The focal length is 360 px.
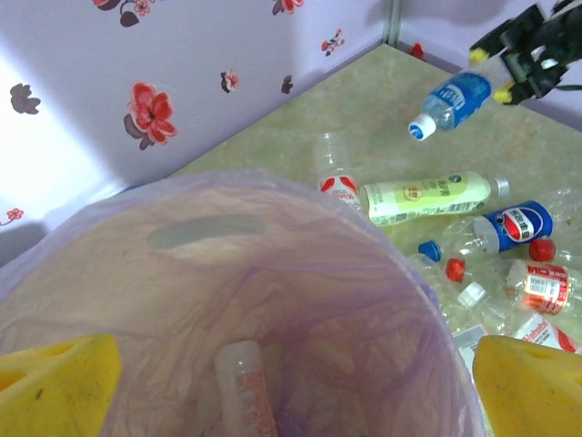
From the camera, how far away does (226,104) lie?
2.240 feet

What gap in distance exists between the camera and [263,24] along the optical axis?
633 millimetres

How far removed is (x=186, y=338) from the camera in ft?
1.18

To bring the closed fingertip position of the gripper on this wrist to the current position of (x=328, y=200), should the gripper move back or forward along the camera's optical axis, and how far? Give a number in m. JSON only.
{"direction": "forward", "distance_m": 0.123}

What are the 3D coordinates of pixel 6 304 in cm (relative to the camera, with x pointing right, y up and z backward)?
(-16.3, -4.9, -20.3)

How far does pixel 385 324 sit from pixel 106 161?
21.21 inches

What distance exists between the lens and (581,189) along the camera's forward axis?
0.56 m

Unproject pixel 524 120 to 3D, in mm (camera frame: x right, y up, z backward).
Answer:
(433, 181, -656)

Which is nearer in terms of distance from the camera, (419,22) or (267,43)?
(267,43)

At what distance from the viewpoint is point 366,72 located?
789 millimetres

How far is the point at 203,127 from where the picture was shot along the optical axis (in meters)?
0.68

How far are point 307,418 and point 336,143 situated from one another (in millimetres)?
459

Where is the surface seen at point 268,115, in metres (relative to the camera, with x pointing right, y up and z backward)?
(-0.046, 0.213, -0.738)

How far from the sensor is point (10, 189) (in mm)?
518

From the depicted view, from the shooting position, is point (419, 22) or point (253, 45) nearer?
point (253, 45)

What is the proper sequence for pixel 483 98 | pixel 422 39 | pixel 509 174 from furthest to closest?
1. pixel 422 39
2. pixel 509 174
3. pixel 483 98

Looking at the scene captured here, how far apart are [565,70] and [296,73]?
467mm

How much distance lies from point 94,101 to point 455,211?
1.825 feet

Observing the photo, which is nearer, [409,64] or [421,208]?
[421,208]

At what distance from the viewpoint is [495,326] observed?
428mm

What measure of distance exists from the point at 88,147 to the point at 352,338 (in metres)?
0.49

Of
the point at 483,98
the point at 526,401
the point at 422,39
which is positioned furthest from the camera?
the point at 422,39

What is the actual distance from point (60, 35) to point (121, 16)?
0.08 m

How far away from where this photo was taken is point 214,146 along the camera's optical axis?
717mm

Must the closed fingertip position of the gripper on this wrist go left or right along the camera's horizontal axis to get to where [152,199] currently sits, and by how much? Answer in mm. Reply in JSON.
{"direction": "left", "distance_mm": 90}

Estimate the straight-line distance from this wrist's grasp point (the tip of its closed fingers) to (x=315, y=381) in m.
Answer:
0.36

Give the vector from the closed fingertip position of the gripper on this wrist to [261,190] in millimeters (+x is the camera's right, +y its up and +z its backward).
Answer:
(-20, 47, -129)
